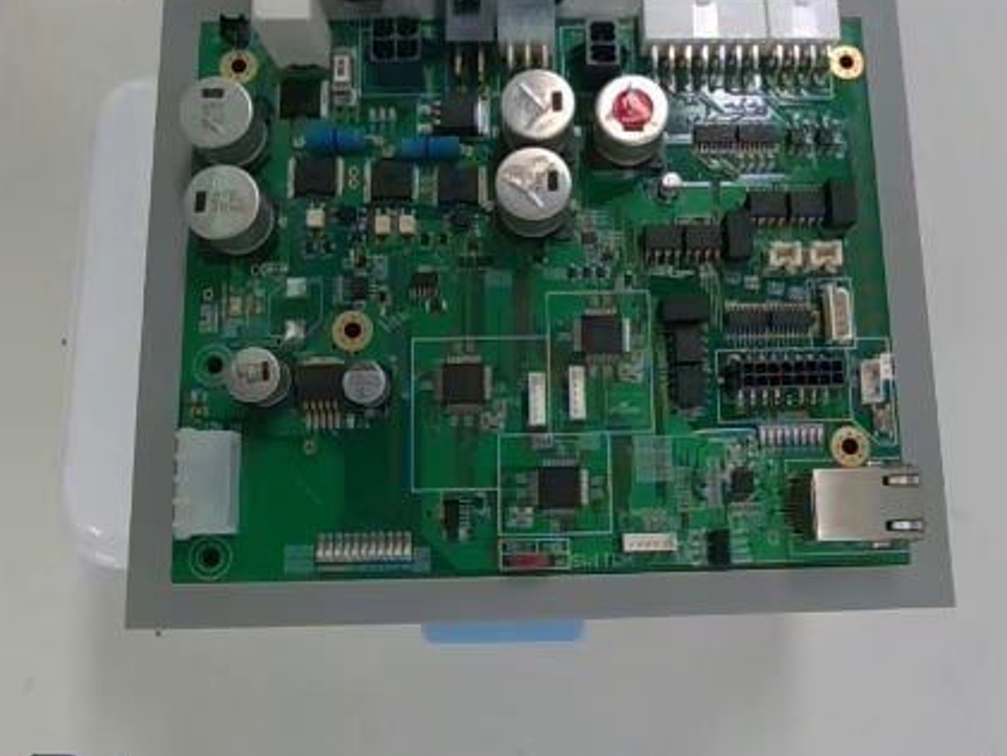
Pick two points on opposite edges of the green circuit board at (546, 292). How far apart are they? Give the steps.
Physical span ≈ 16.7 cm
Edge pixels: (185, 306), (883, 280)
Apparent span = √((883 - 185)² + (306 - 280)²) = 698 px
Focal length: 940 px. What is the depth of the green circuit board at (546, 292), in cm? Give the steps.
Distance from the camera = focal length · physical span / apparent span = 940 · 16.7 / 698 = 22.5 cm
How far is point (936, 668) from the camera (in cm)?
35.4
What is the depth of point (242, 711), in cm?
34.6
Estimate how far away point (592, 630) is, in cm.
35.6
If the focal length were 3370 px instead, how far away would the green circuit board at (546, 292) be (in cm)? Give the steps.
Distance from the camera = focal length · physical span / apparent span = 3370 · 16.7 / 698 = 80.6 cm
